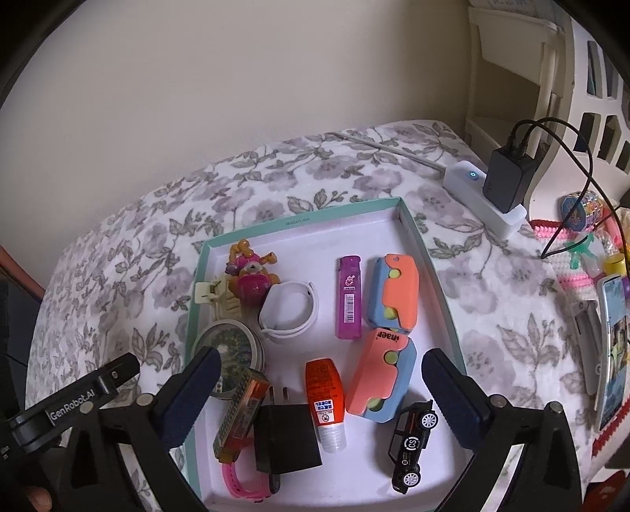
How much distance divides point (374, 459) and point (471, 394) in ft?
0.426

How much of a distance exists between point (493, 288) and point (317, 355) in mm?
185

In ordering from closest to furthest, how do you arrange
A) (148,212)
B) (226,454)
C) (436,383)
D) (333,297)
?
(436,383) < (226,454) < (333,297) < (148,212)

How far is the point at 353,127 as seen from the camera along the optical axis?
1.358 feet

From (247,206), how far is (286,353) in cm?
21.9

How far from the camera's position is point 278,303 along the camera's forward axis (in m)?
0.209

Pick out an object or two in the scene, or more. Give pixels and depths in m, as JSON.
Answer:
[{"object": "orange-and-blue case", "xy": [384, 374], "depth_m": 0.163}, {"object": "tray", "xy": [429, 272], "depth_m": 0.199}, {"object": "black charger", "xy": [510, 179], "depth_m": 0.172}]

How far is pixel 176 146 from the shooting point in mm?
396

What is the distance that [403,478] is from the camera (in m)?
0.111

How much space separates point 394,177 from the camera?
0.302m

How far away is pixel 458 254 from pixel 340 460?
22.6 cm

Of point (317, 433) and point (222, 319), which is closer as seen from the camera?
point (317, 433)

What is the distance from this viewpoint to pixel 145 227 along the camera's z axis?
0.378 m

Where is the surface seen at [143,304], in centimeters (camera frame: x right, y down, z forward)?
(-25.0, 3.8, 27.8)

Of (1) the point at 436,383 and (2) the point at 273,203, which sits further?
(2) the point at 273,203

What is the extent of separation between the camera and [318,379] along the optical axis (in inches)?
6.73

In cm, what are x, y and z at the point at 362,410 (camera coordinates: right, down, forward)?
(3.1, 9.5, 15.3)

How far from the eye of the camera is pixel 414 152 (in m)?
0.329
